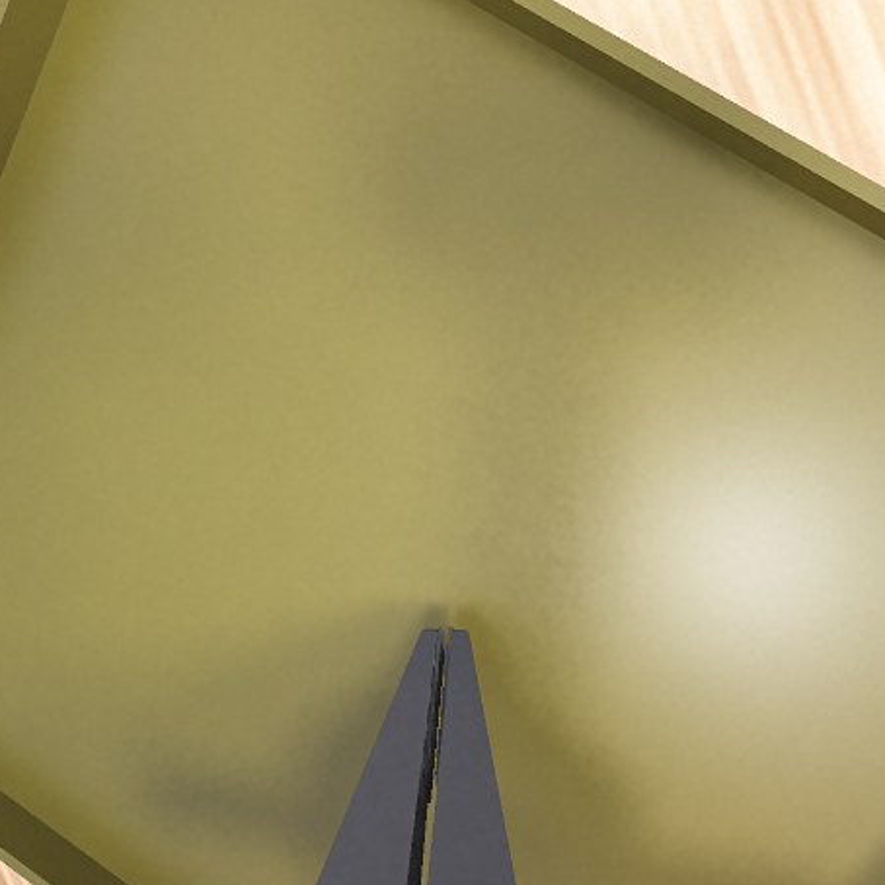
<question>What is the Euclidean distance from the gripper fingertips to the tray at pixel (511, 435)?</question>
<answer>roughly 41 mm</answer>
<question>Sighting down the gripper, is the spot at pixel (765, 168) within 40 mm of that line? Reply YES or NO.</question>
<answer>NO</answer>
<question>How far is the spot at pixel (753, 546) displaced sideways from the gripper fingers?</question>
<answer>57 mm right</answer>
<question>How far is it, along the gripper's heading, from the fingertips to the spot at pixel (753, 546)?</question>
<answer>roughly 8 mm</answer>
